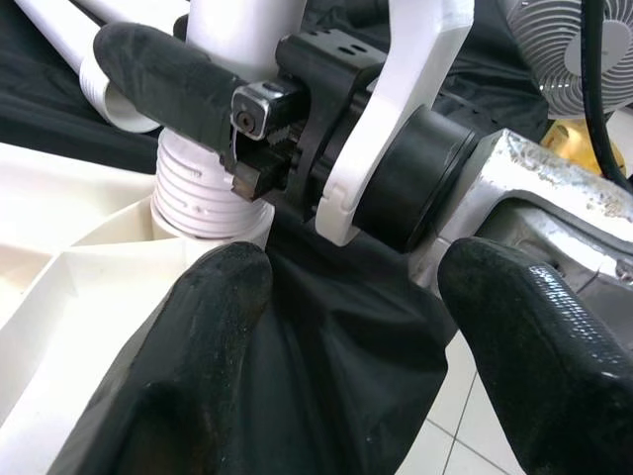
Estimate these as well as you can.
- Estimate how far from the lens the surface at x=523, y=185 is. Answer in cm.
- 9.9 cm
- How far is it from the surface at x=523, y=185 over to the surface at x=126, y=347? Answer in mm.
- 93 mm
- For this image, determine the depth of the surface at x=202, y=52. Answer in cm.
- 12.3 cm
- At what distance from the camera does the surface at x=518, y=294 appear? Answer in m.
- 0.070 m
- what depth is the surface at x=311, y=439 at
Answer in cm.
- 14.4 cm
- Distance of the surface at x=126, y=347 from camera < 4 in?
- yes
